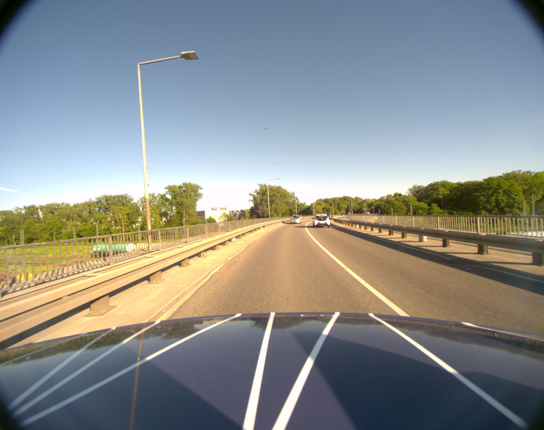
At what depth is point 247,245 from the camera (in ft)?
34.5

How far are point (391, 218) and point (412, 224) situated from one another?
9.85 feet

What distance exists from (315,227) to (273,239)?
28.6 feet

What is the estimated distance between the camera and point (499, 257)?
5.91 metres

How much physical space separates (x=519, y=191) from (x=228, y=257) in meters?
127

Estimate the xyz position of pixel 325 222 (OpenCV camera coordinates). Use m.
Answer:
(5.30, 0.51, 19.42)

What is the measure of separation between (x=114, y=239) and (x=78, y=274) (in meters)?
1.35

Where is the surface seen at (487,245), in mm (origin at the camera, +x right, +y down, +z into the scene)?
(6242, 823, 5566)

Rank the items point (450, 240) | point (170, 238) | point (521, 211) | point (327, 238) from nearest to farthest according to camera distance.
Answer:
point (450, 240), point (170, 238), point (327, 238), point (521, 211)

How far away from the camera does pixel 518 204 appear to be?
7821 cm

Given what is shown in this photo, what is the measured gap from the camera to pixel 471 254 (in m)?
6.32

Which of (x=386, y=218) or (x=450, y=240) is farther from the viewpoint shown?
(x=386, y=218)

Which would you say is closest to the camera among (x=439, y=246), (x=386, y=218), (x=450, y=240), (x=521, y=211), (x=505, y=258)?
(x=505, y=258)

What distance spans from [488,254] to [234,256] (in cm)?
881

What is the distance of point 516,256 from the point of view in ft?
18.9

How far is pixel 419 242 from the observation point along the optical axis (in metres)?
8.90

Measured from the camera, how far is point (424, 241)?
8.53 meters

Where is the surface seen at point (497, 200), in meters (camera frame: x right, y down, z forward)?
(94.06, -6.82, 79.89)

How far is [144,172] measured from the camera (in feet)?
27.6

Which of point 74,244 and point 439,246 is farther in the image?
point 439,246

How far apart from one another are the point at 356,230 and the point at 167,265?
14.5 meters

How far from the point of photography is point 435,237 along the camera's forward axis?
7.46m

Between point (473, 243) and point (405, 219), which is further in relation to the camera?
point (405, 219)
